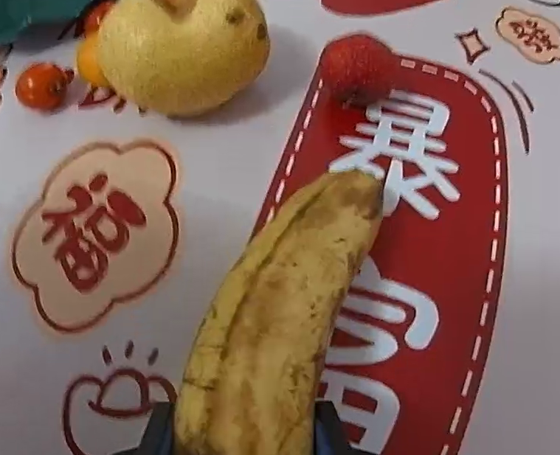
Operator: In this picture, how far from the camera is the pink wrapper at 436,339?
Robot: There isn't a pink wrapper in this view.
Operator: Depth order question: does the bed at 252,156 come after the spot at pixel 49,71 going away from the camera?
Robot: I can't tell, because I don't see any bed.
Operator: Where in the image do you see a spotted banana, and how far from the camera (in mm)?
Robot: 279,365, 99 mm
